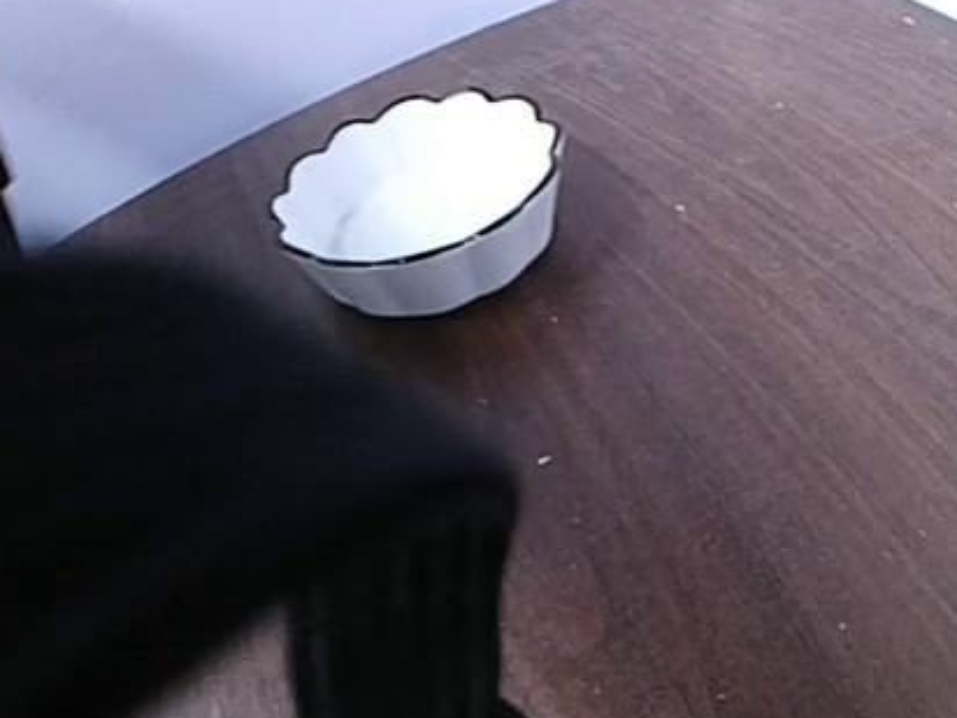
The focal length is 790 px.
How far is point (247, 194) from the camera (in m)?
0.476
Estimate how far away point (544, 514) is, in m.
0.267
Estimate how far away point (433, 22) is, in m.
0.541
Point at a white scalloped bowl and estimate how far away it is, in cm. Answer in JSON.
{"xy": [423, 210], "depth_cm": 38.8}
